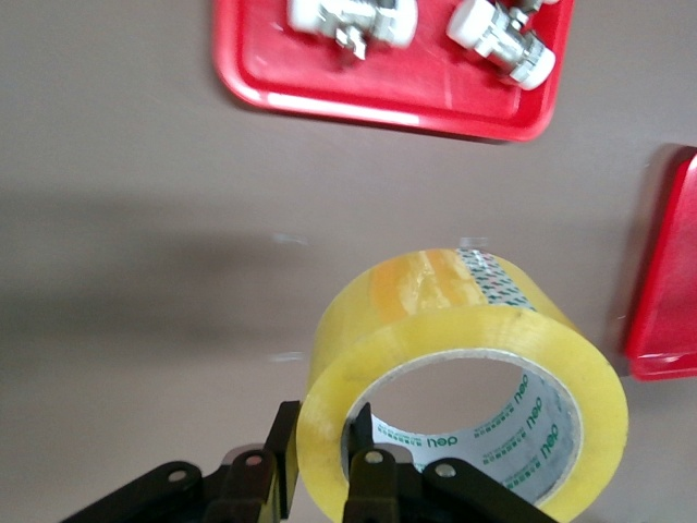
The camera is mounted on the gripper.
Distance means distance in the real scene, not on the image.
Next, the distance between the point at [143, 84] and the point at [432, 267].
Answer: 32.0 cm
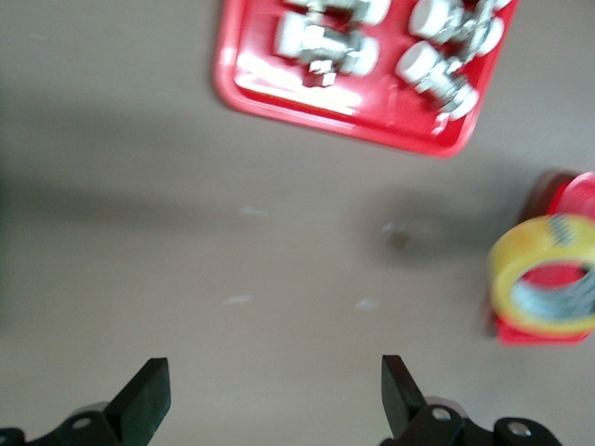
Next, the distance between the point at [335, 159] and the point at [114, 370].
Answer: 40.5 cm
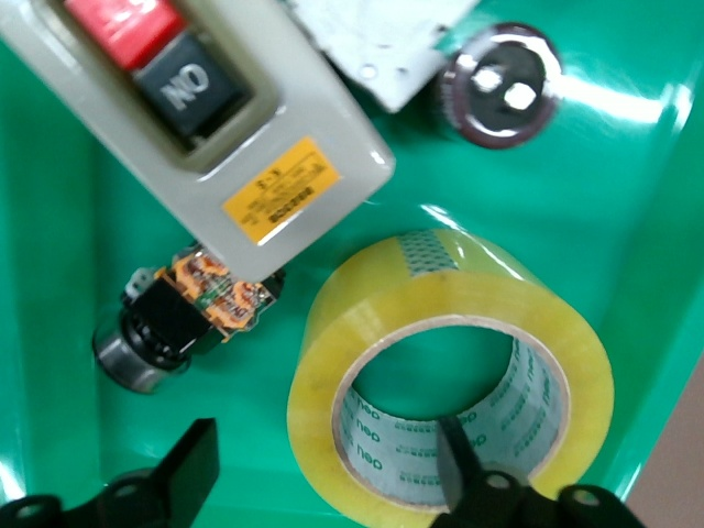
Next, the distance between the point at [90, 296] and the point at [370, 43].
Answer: 14.3 cm
